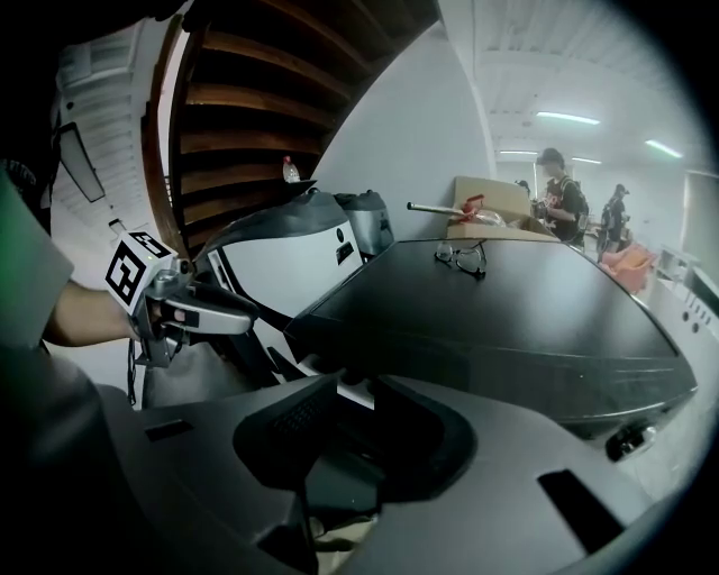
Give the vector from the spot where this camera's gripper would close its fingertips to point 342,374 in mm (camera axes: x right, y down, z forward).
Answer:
(-12, 62, 111)

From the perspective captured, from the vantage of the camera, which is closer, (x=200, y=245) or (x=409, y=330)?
(x=409, y=330)

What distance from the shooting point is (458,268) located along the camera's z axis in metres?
0.31

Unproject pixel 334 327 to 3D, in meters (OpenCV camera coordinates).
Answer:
(-0.031, 0.053, 0.239)

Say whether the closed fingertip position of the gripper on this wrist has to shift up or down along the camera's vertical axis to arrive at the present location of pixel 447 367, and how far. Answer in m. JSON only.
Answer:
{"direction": "down", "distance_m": 0.020}

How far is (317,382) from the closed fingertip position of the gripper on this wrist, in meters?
0.02

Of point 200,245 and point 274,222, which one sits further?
point 200,245

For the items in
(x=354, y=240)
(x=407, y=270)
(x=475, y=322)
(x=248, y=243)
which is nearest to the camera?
(x=475, y=322)

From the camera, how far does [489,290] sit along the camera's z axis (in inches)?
8.98

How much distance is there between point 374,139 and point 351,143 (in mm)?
217

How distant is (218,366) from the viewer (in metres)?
1.40

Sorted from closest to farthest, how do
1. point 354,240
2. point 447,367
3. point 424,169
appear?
point 447,367
point 354,240
point 424,169

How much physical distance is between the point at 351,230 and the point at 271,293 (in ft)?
1.40

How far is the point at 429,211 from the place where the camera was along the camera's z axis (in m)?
0.74

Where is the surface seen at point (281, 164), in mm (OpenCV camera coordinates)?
(-661, -1117, 1229)

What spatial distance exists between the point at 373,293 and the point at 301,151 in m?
1.51

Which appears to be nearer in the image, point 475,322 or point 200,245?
point 475,322

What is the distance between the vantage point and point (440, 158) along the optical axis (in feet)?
3.41

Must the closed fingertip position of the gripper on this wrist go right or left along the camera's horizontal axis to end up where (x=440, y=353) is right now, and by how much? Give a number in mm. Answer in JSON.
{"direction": "right", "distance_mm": 95}

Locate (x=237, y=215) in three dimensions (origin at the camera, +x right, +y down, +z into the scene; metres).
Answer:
(-1.108, -0.706, 1.322)

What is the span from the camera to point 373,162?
1246 millimetres

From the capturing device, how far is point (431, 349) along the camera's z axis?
0.544ft

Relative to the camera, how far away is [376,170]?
127.6 centimetres

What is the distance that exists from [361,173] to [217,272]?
54.97 inches

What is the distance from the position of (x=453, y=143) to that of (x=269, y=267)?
152.0 cm

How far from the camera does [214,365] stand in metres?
1.42

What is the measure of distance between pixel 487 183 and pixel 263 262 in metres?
1.50
